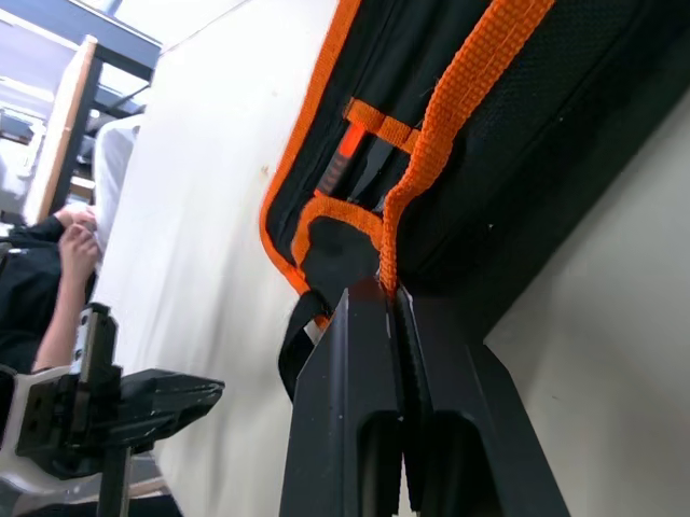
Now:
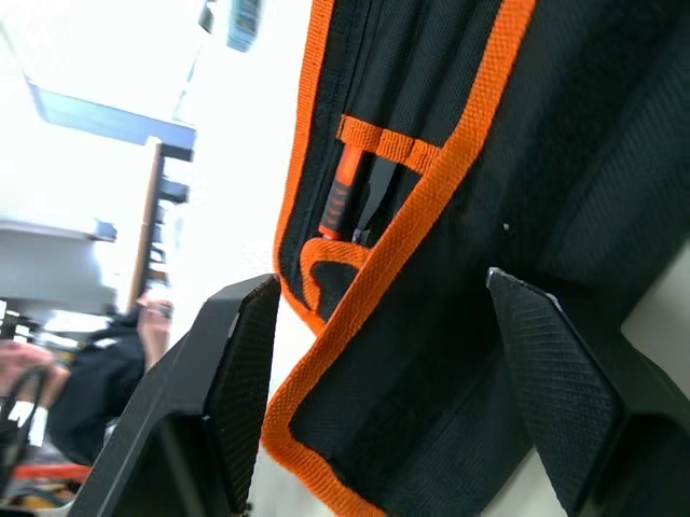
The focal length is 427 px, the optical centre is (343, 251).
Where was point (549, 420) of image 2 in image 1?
on the gripper
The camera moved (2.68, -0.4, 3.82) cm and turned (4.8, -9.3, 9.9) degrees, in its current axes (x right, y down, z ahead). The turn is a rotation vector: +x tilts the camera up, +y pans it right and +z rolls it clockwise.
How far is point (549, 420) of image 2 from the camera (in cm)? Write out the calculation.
Match in image 1: it moves with the camera, so can't triangulate
Depth by eye ≈ 7.3 cm
